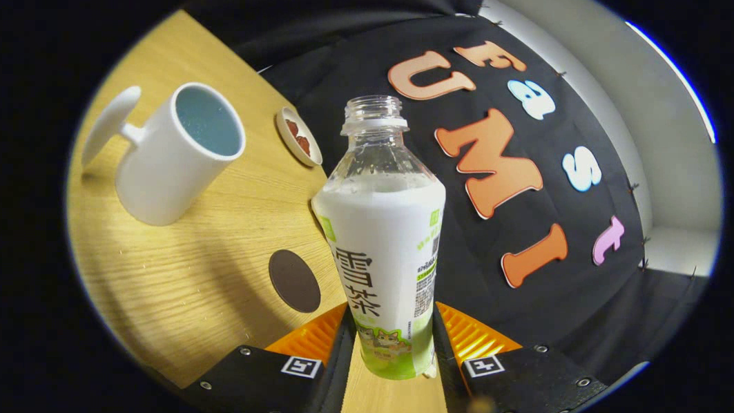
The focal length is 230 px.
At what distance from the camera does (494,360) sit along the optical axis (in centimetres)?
5.8

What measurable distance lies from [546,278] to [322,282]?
741 mm

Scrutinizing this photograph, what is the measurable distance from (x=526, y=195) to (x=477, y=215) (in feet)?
0.653

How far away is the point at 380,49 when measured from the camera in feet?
2.422

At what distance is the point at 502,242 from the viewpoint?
0.603 meters

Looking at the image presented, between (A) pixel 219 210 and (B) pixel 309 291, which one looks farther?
(B) pixel 309 291

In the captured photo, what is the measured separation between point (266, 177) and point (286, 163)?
0.349ft

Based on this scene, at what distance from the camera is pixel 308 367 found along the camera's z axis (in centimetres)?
6.5

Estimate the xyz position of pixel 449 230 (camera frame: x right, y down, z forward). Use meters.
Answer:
(0.242, 0.081, 0.635)

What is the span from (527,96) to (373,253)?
1.003 meters

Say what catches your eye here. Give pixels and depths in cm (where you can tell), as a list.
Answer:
- white mug [175, 154]
- black cloth wall [568, 285]: 54.2 cm
- small round dish [298, 136]
- wooden table [175, 285]
- uncapped plastic bottle [383, 244]: 8.1 cm
- dark round coaster [294, 280]: 27.5 cm

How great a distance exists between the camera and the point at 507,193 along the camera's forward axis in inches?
24.15

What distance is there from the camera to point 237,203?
27.3 cm

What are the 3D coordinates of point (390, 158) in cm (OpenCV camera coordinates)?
(0.9, -2.2, 8.7)

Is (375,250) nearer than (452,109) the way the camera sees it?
Yes

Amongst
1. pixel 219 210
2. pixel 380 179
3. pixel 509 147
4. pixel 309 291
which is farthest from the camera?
pixel 509 147

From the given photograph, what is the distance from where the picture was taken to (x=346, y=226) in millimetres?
82

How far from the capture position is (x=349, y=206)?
7.8cm
